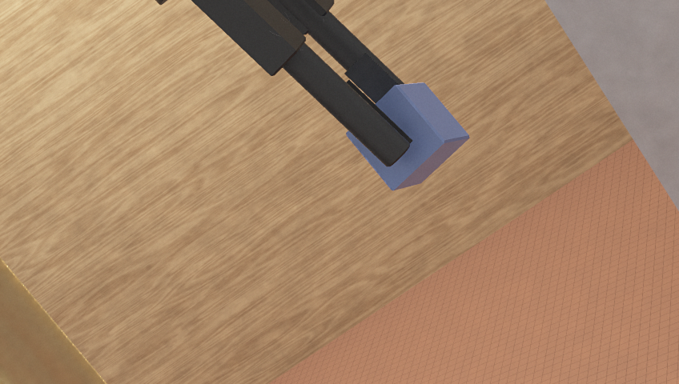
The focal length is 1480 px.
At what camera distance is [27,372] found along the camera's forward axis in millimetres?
1198

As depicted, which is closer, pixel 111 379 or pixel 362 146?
pixel 362 146

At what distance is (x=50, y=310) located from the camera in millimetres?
3728

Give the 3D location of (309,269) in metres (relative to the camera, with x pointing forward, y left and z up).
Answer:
(3.769, 0.077, -0.197)

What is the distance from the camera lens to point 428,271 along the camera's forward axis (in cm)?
380.8

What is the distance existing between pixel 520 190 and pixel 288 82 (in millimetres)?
660

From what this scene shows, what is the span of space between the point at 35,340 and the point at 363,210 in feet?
8.403

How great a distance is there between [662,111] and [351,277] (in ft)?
5.375

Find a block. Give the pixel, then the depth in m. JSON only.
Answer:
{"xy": [423, 131], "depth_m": 0.702}

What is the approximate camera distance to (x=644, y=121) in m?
2.270

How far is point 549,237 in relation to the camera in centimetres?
358.5

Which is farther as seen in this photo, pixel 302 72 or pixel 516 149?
pixel 516 149

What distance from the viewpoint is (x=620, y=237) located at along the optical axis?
11.068 feet

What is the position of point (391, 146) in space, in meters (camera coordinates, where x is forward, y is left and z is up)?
(0.689, -0.024, 0.021)

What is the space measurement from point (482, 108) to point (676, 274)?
784 millimetres

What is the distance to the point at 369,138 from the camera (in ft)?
2.263

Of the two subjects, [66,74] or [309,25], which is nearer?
[309,25]

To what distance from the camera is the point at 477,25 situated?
142.31 inches
